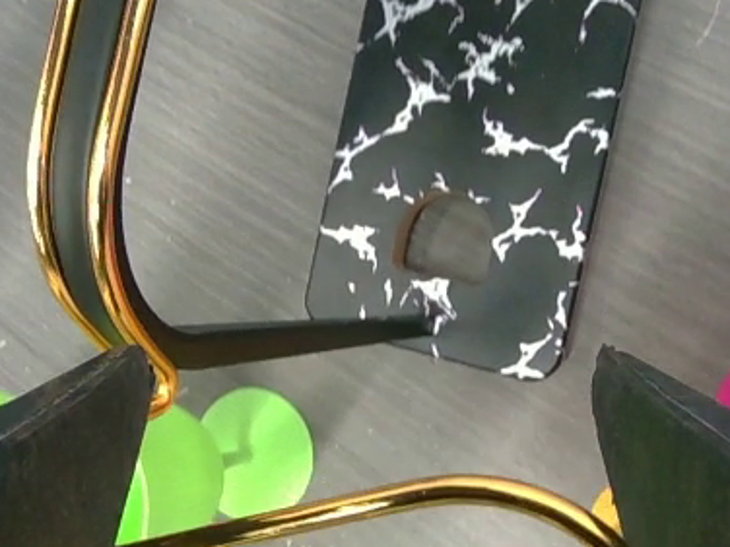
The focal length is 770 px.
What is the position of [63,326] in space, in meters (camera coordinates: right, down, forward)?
(-0.191, 0.034, 0.485)

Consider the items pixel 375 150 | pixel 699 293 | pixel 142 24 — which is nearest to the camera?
pixel 142 24

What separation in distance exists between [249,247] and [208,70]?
11.6cm

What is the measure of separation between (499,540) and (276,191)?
22.9 cm

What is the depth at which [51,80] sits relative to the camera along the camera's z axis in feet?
0.48

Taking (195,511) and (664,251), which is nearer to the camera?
(195,511)

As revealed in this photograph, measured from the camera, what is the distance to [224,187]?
1.510ft

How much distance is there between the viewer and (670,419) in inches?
4.26

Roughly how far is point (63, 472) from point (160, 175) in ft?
1.26

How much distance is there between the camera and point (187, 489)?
0.30 m

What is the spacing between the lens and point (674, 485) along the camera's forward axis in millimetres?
107

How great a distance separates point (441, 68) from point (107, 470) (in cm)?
31.1

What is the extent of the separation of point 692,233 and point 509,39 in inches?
5.24

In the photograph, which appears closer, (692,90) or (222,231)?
(692,90)

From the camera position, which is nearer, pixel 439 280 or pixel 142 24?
pixel 142 24

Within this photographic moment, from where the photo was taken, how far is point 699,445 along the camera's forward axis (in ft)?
0.32

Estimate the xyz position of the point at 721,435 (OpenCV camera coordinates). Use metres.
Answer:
(0.045, 0.021, 0.095)

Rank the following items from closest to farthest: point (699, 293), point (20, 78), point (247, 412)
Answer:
point (699, 293)
point (247, 412)
point (20, 78)

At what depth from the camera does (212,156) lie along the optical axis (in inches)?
18.31

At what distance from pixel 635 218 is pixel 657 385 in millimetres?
286

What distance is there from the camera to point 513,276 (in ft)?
1.26

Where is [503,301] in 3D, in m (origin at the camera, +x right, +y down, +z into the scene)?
(0.070, 0.014, 0.384)

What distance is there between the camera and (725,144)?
0.38 metres
